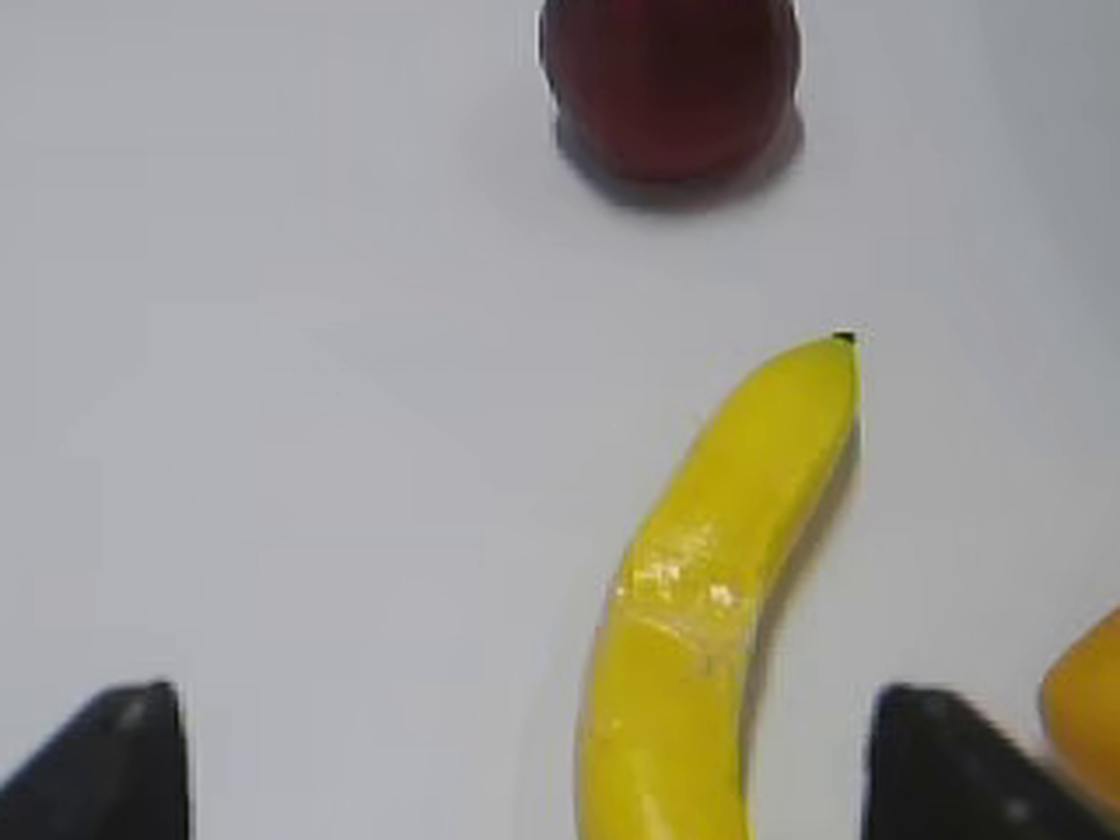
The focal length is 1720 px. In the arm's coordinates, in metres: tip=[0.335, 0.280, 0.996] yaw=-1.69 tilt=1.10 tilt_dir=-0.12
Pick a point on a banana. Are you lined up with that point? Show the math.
Banana: pixel (712, 722)
Going straight down, the gripper lands: below the picture
Error right in the picture ≈ 0.044 m
Error up in the picture ≈ 0.119 m
Picture right, in the arm's axes = (cos(yaw), sin(yaw)) = (cos(-1.69), sin(-1.69)) = (-0.119, -0.993)
Picture up, in the arm's axes = (-sin(yaw), cos(yaw)) = (0.993, -0.119)
Move = error right × picture right + error up × picture up = 0.044 × (-0.119, -0.993) + 0.119 × (0.993, -0.119) = (0.113, -0.058) m
Goal = tip + move = (0.335, 0.280) + (0.113, -0.058) = (0.448, 0.222) m
Length of the move = √(0.113² + (-0.058)²) = 0.127 m
Lined up (within 0.02 m)? 0.127 ≥ 0.02, so no
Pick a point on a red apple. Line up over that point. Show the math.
Red apple: pixel (666, 36)
Going straight down, the gripper lands: below the picture
Error right in the picture ≈ 0.044 m
Error up in the picture ≈ 0.306 m
Picture right, in the arm's axes = (cos(yaw), sin(yaw)) = (cos(-1.69), sin(-1.69)) = (-0.119, -0.993)
Picture up, in the arm's axes = (-sin(yaw), cos(yaw)) = (0.993, -0.119)
Move = error right × picture right + error up × picture up = 0.044 × (-0.119, -0.993) + 0.306 × (0.993, -0.119) = (0.299, -0.080) m
Goal = tip + move = (0.335, 0.280) + (0.299, -0.080) = (0.634, 0.200) m
Length of the move = √(0.299² + (-0.080)²) = 0.310 m
Lined up to begin with (within 0.02 m)? 0.310 ≥ 0.02, so no
